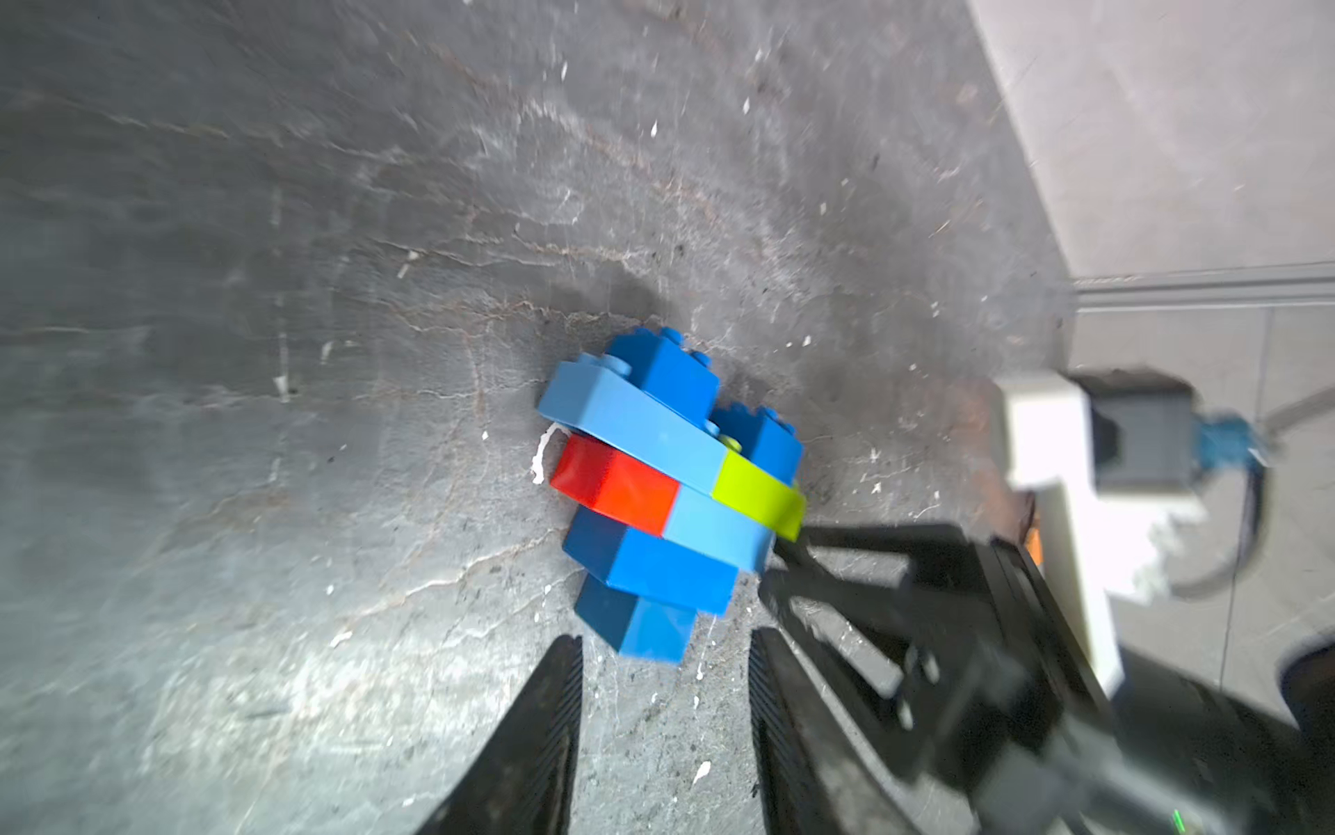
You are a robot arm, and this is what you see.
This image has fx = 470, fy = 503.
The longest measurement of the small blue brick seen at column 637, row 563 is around 7 cm.
